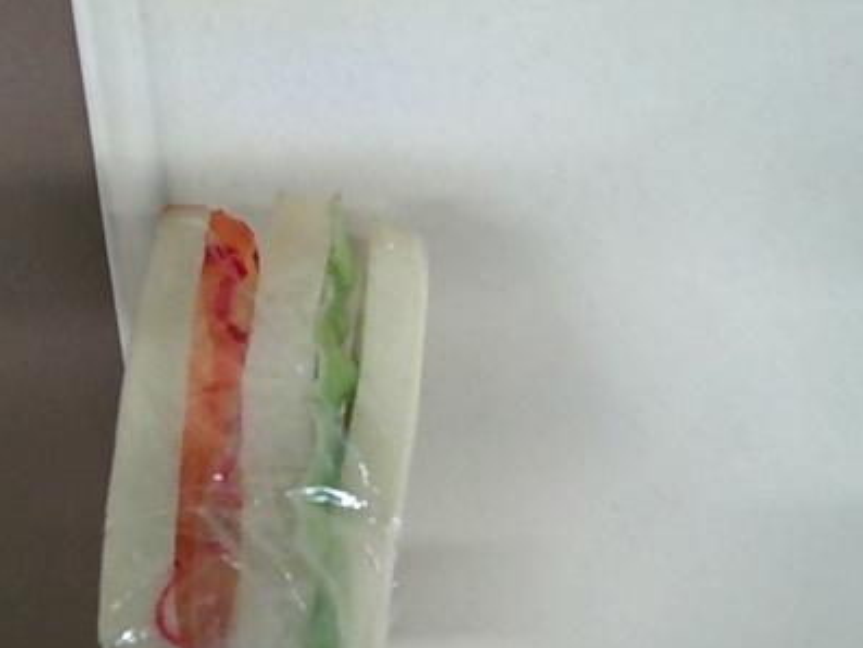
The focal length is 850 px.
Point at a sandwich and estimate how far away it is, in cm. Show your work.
Location: (264, 546)
Edges: (102, 547), (391, 585)
Span in pixels = √((391 − 102)² + (585 − 547)²) = 291 px
Real span ≈ 4.2 cm
Depth = focal length × real span / span in pixels = 850 × 4.2 / 291 = 12.3 cm
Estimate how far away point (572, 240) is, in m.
0.19
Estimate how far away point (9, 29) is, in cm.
18.4
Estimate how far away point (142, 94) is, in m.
0.18
